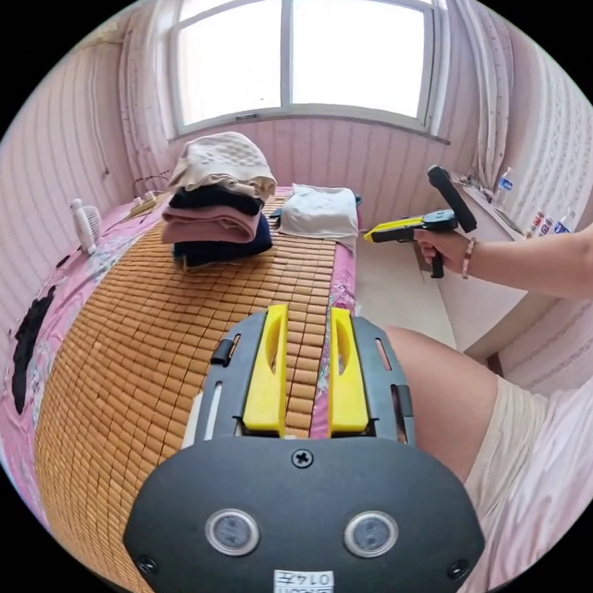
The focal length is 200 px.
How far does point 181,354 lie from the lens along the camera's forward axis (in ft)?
1.394

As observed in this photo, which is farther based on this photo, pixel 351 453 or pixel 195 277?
pixel 195 277

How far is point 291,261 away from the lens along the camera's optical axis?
2.067 ft

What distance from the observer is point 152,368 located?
1.308ft

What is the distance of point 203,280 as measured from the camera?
589 mm

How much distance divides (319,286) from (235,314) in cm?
24.5

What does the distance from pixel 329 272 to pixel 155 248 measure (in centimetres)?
77.2

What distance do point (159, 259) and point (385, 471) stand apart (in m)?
0.903

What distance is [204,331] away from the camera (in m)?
0.468

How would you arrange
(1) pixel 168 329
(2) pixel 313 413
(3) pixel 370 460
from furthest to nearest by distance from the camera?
(1) pixel 168 329
(2) pixel 313 413
(3) pixel 370 460

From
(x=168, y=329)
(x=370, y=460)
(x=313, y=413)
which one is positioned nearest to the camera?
(x=370, y=460)

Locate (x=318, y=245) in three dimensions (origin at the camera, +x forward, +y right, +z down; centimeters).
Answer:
(67.5, 7.7, -17.8)

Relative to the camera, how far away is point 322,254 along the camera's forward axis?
0.649 meters

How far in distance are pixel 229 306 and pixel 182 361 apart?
0.629ft

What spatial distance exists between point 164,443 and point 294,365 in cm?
34.1

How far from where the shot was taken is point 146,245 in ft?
2.552

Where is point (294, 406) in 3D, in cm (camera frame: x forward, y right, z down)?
(35.0, -0.7, 21.7)

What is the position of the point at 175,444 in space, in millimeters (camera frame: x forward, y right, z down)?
(287, -257, 298)

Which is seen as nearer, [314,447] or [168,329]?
[314,447]

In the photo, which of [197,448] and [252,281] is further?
[252,281]

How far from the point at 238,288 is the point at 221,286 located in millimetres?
58

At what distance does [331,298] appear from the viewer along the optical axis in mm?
533

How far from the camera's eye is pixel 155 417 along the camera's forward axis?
1.055ft
